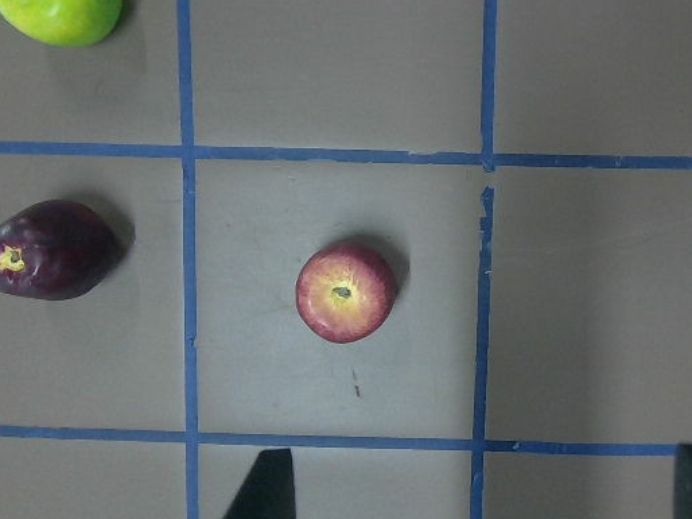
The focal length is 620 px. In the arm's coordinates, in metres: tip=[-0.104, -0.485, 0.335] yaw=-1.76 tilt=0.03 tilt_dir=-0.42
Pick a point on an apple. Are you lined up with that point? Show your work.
Apple: at (345, 283)
Where the gripper would land: (447, 271)
Gap right in the image ≈ -0.075 m
Gap up in the image ≈ 0.001 m
Image right, in the arm's axes = (cos(yaw), sin(yaw)) = (cos(-1.76), sin(-1.76)) = (-0.188, -0.982)
Image up, in the arm's axes = (-sin(yaw), cos(yaw)) = (0.982, -0.188)
Move = gap right · image right + gap up · image up = -0.075 · (-0.188, -0.982) + 0.001 · (0.982, -0.188) = (0.015, 0.073) m
Goal = tip + move = (-0.104, -0.485) + (0.015, 0.073) = (-0.089, -0.412) m
Length of the move = √(0.015² + 0.073²) = 0.075 m
Lined up (within 0.02 m)? 0.075 ≥ 0.02, so no
